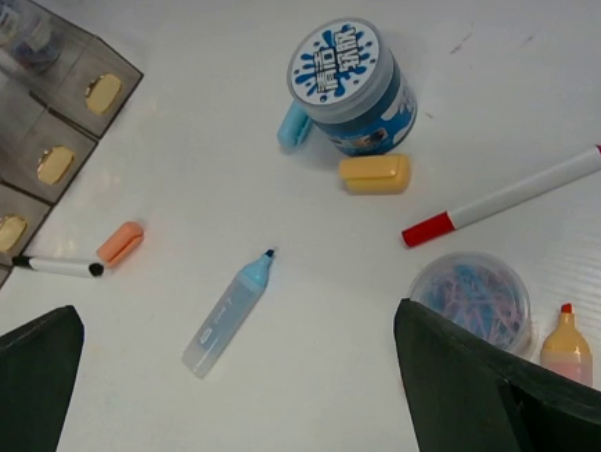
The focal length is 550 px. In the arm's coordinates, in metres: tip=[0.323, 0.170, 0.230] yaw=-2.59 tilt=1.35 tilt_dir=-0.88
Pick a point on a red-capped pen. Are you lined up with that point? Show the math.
Red-capped pen: at (510, 197)
Going straight down, the gripper lands at: (432, 409)
Gap right in the image ≈ 0.064 m
Gap up in the image ≈ 0.112 m
Image right, in the arm's axes = (cos(yaw), sin(yaw)) = (cos(-2.59), sin(-2.59)) = (-0.852, -0.524)
Image up, in the arm's axes = (-sin(yaw), cos(yaw)) = (0.524, -0.852)
Move = gap right · image right + gap up · image up = 0.064 · (-0.852, -0.524) + 0.112 · (0.524, -0.852) = (0.004, -0.129) m
Target = tip + move = (0.323, 0.170) + (0.004, -0.129) = (0.327, 0.041) m
Length of the move = √(0.004² + (-0.129)²) = 0.129 m
Lined up (within 0.02 m)? 0.129 ≥ 0.02, so no
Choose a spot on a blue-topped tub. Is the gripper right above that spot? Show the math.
Blue-topped tub: at (352, 82)
Going straight down, the gripper lands at: (432, 409)
Gap right in the image ≈ 0.000 m
Gap up in the image ≈ 0.174 m
Image right, in the arm's axes = (cos(yaw), sin(yaw)) = (cos(-2.59), sin(-2.59)) = (-0.852, -0.524)
Image up, in the arm's axes = (-sin(yaw), cos(yaw)) = (0.524, -0.852)
Move = gap right · image right + gap up · image up = 0.000 · (-0.852, -0.524) + 0.174 · (0.524, -0.852) = (0.091, -0.148) m
Target = tip + move = (0.323, 0.170) + (0.091, -0.148) = (0.414, 0.022) m
Length of the move = √(0.091² + (-0.148)²) = 0.174 m
Lined up (within 0.02 m)? 0.174 ≥ 0.02, so no
